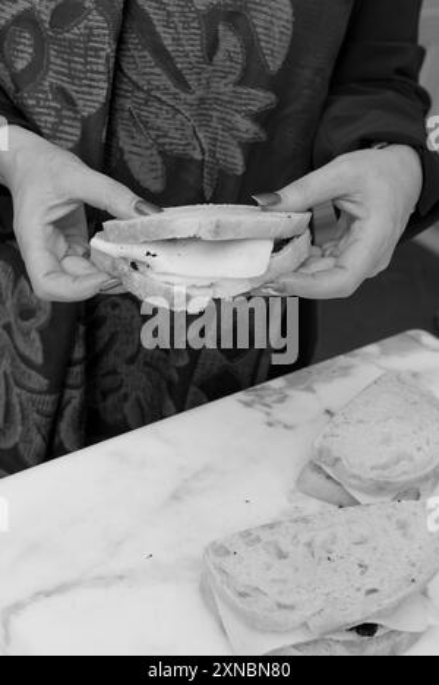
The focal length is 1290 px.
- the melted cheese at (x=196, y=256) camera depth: 91.2cm
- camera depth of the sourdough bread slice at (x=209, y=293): 91.7cm
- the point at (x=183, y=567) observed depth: 86.9cm
